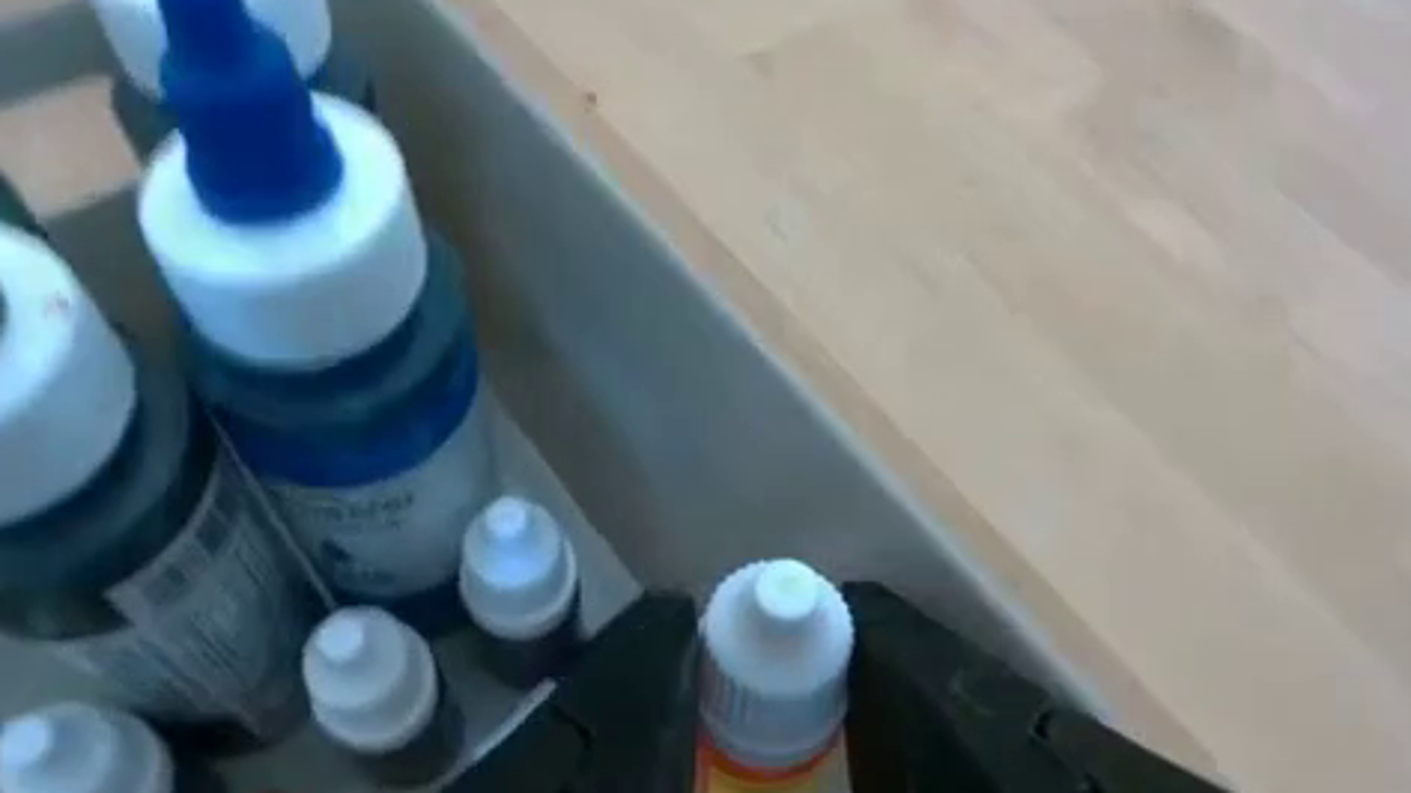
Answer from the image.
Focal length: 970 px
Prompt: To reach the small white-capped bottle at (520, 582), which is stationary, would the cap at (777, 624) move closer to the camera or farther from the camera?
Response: farther

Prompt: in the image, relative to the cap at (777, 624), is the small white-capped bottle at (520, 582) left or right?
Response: left

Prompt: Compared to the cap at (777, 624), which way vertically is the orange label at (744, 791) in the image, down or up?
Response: down

